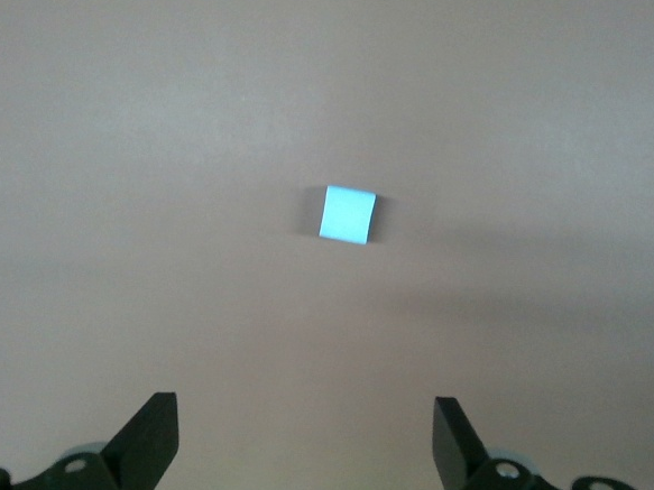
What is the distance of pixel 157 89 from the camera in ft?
1.90

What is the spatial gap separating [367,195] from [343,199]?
0.03m

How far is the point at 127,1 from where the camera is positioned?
1.855ft

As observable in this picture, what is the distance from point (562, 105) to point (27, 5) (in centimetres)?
70.0

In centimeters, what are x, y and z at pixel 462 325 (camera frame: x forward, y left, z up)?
(59.6, -18.8, -11.2)

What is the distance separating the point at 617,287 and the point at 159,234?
24.75 inches

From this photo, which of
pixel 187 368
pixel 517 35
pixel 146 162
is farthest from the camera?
pixel 187 368

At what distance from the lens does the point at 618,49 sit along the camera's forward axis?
53.5 centimetres

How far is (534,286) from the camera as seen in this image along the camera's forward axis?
58.2 cm

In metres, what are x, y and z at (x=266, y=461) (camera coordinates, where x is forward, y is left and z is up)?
(0.645, 0.091, -0.327)

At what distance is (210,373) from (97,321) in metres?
0.18

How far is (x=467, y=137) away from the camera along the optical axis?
1.845 feet

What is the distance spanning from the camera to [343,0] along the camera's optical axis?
54.8 centimetres

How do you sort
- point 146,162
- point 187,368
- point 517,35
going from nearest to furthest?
point 517,35 < point 146,162 < point 187,368

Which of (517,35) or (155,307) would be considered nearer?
(517,35)

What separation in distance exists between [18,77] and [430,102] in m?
0.55

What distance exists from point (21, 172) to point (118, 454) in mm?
635

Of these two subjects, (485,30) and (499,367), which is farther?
(499,367)

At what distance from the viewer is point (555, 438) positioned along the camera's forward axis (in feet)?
2.00

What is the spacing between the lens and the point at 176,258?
0.61 meters

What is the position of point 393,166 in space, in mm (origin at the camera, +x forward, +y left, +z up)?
(574, -87, 103)

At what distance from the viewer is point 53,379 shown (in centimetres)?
64.8

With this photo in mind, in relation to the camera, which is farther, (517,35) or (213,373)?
(213,373)
